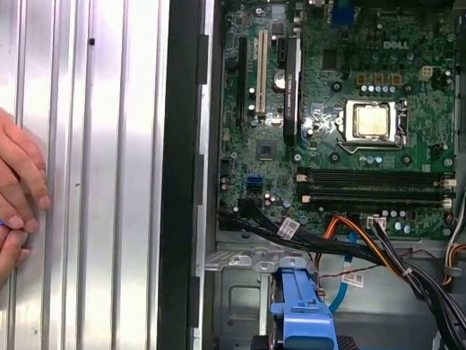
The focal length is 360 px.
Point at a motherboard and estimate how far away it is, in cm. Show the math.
Location: (338, 100)
Edge pixels: (222, 112), (453, 122)
Apparent span = √((453 − 222)² + (122 − 112)²) = 231 px
Actual span ≈ 24.5 cm
Distance = focal length × actual span ÷ apparent span = 360 × 24.5 ÷ 231 = 38.2 cm
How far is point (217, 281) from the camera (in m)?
0.387
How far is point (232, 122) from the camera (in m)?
0.377
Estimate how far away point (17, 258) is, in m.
0.384
